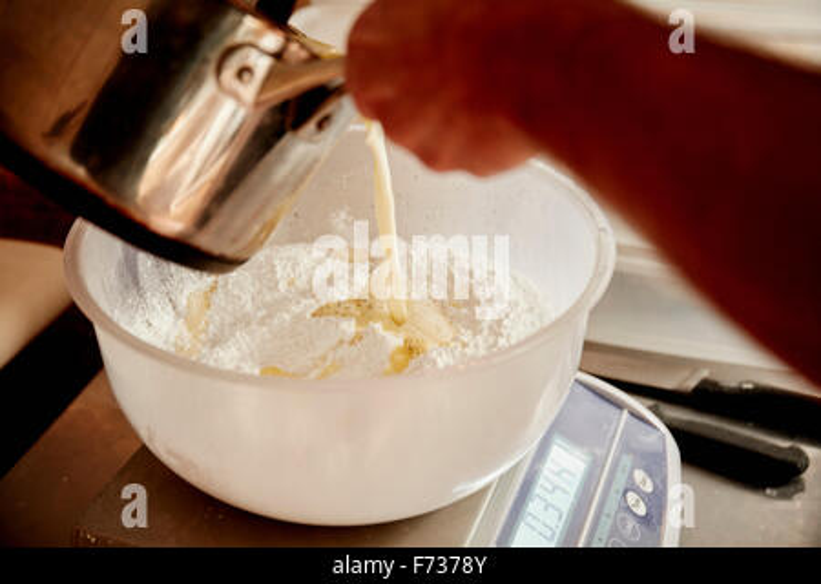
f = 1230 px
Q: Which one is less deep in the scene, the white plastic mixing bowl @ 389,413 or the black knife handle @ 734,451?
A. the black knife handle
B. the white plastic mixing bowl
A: B.
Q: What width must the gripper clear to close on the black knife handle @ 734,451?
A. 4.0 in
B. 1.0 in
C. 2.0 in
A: B.
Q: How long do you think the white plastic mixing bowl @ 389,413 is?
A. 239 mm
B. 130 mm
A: A.
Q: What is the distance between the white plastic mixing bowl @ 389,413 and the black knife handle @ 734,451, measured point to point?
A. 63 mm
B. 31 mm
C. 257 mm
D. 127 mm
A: C.
